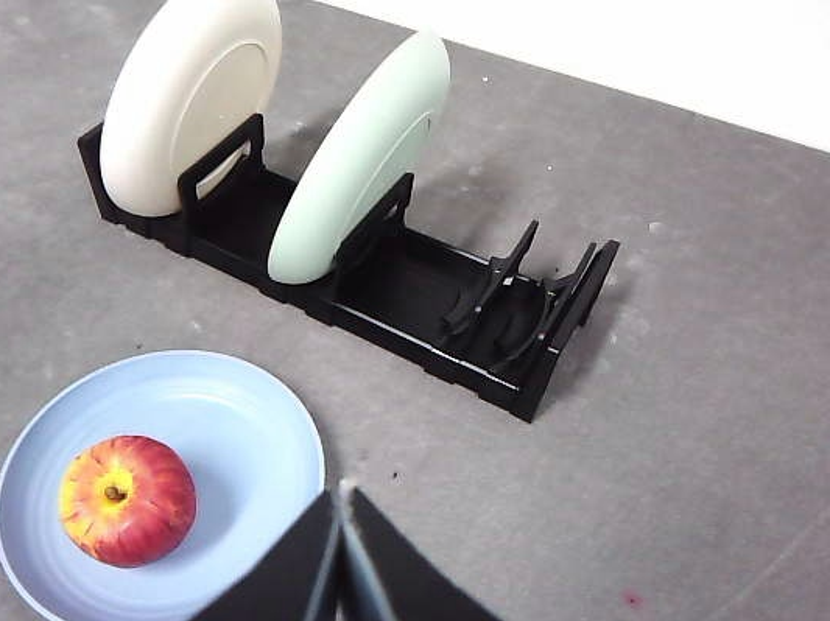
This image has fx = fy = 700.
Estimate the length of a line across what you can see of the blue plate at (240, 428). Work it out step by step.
Physical size ≈ 19.8 cm
Edge pixels: (30, 605), (264, 371)
Size in the image = √((264 − 30)² + (605 − 371)²) = 331 px
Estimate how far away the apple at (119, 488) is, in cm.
39.6
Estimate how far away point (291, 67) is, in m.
0.750
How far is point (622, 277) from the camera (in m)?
0.571
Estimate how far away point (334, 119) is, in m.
0.695
